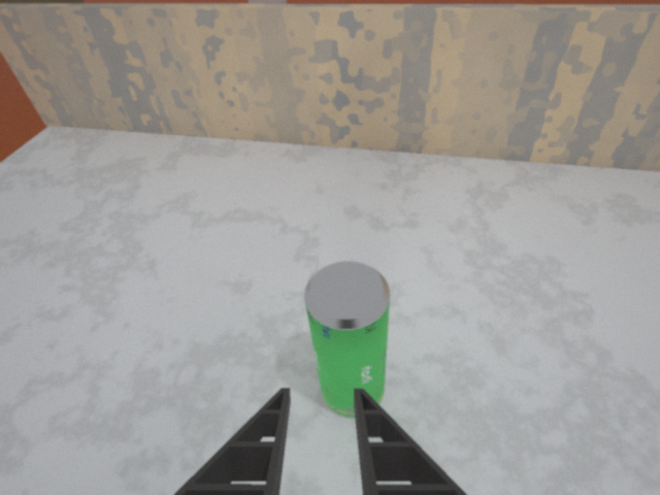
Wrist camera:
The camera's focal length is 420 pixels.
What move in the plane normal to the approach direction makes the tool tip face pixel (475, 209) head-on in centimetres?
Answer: right 18.1 centimetres, up 3.3 centimetres
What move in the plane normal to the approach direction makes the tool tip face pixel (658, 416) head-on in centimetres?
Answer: right 25.6 centimetres, down 9.9 centimetres
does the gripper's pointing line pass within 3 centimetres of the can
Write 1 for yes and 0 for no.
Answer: 1
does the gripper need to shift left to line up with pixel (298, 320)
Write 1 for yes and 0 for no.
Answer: 1
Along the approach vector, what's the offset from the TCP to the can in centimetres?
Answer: 7.3 centimetres
